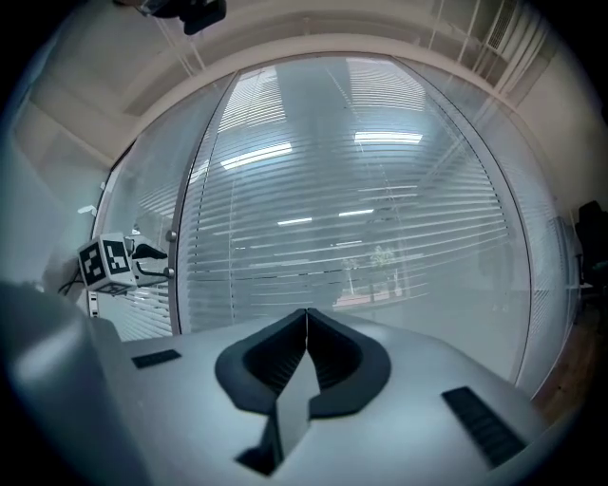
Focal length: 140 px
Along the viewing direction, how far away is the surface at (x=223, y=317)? 273 millimetres
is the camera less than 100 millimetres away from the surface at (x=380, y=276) No
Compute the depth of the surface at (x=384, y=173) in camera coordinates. 288 millimetres
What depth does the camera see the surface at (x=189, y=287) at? 300 millimetres
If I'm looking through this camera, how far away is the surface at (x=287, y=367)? 78 millimetres
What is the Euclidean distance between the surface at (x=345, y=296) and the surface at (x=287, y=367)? 193 millimetres
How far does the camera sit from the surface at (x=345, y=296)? 250 millimetres
